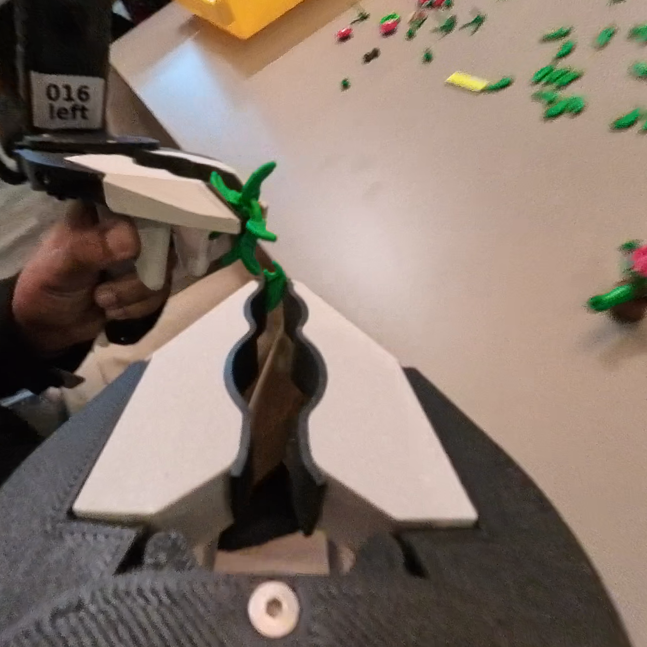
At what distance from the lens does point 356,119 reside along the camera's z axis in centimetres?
35.1

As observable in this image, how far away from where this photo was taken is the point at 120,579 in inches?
1.99

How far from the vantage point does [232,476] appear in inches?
2.72

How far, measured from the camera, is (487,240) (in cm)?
25.6

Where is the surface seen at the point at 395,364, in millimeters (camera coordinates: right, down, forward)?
(15, 9, 98)

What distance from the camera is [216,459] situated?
0.232 feet

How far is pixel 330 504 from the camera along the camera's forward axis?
71 millimetres

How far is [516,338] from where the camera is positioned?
0.222 meters

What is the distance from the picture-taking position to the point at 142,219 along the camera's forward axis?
0.182m

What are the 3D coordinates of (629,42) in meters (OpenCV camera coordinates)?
(0.202, -0.190, 0.307)

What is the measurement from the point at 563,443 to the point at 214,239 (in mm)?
184

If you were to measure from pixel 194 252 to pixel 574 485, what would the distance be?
20.0cm

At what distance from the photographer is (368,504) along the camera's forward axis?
0.220 ft

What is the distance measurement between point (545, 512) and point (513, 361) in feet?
0.518

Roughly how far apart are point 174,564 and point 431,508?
0.129 ft

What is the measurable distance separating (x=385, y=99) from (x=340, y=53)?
0.337 feet

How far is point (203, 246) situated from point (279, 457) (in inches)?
4.66

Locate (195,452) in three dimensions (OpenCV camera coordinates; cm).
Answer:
(-2.3, 2.3, 7.2)
